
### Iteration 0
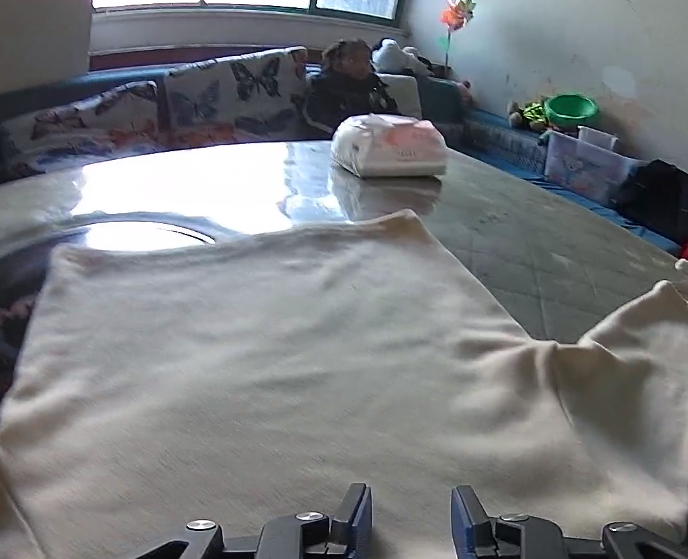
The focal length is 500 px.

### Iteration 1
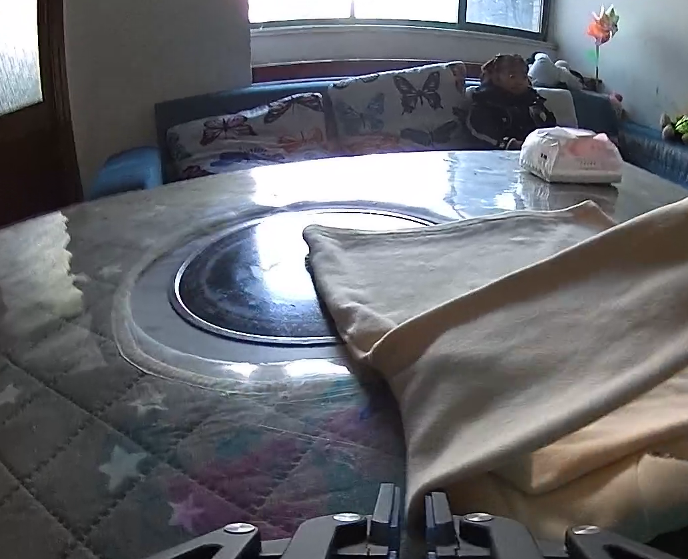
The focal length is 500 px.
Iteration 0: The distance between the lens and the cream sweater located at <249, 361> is 24 cm.
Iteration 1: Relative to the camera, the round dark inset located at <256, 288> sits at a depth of 36 cm.
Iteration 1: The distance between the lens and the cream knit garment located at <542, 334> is 19 cm.
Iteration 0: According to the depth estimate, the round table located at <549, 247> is 46 cm from the camera.
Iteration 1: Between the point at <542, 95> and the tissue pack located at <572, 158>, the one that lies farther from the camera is the point at <542, 95>.
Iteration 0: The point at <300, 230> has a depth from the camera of 39 cm.
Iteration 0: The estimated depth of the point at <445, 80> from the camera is 259 cm.
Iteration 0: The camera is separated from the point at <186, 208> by 44 cm.
